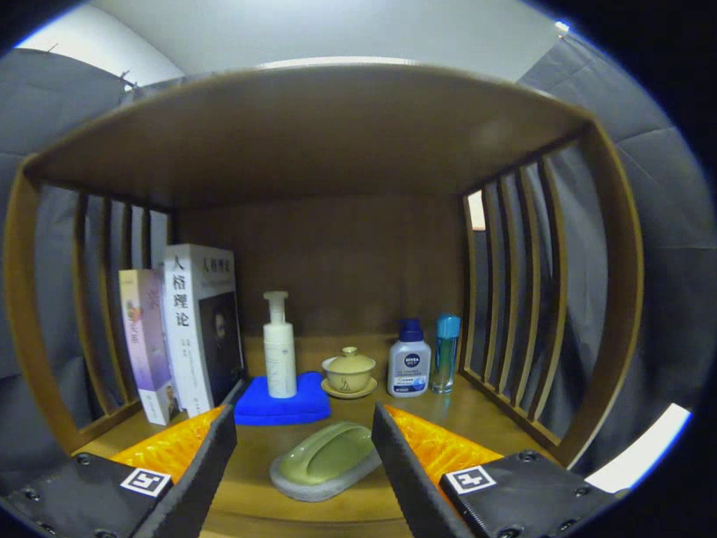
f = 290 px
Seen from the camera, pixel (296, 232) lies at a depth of 481 mm.
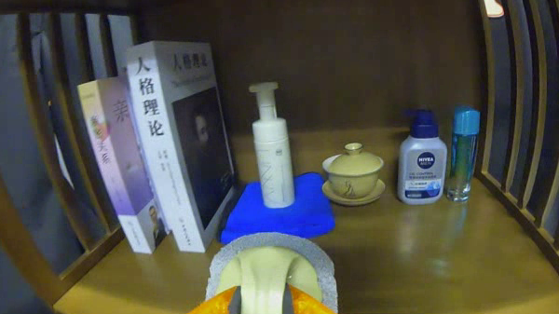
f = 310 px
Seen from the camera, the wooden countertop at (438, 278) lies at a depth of 241 mm.
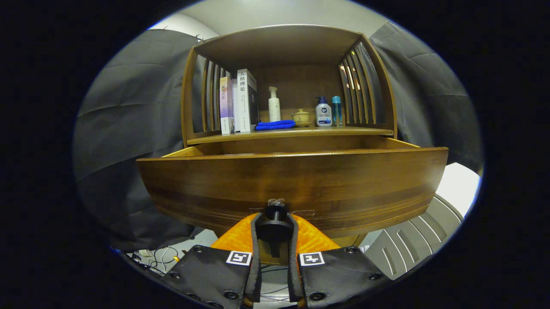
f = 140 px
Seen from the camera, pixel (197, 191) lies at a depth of 151 mm.
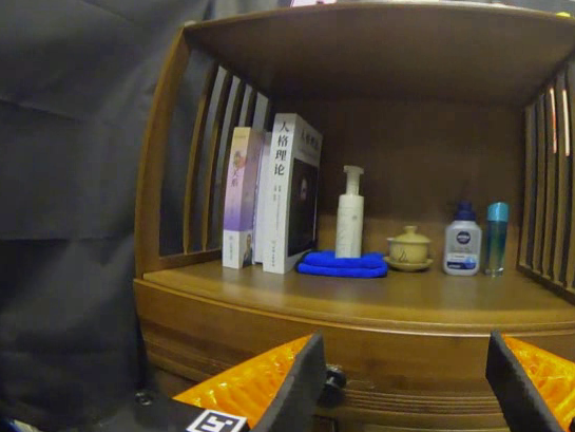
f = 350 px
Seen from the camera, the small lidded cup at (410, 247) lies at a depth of 535 mm.
